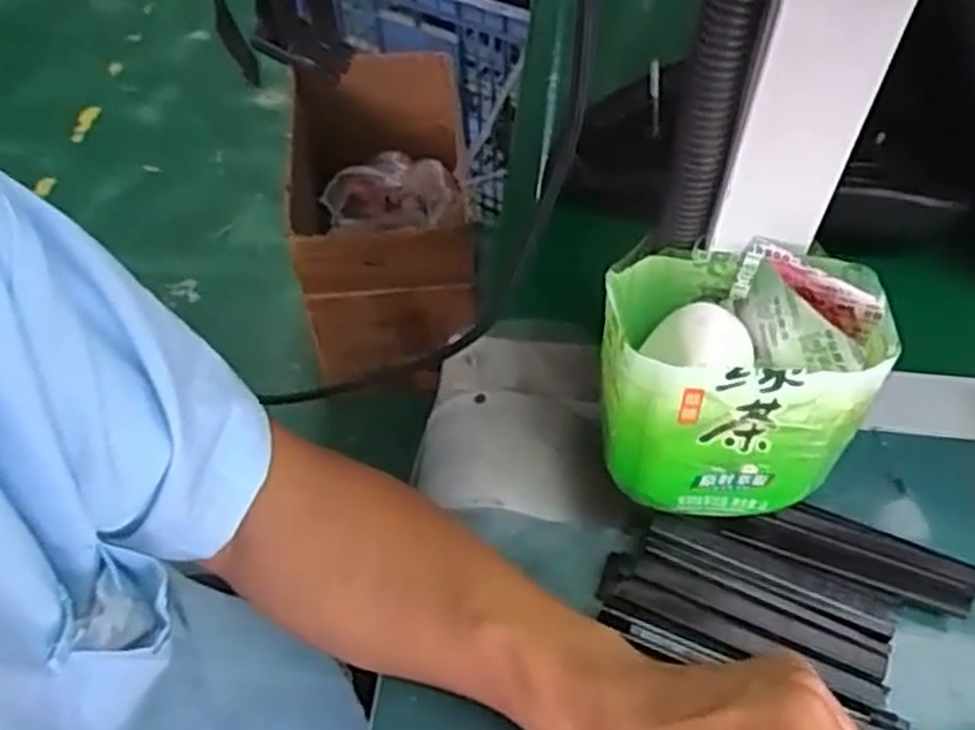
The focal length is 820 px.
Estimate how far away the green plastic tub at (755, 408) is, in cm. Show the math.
Opposite edges: (600, 353), (900, 353)
Physical size ≈ 12.7 cm
Size in pixels = 900 - 600 = 300 px
Distance = focal length * physical size / size in pixels = 820 * 12.7 / 300 = 34.7 cm
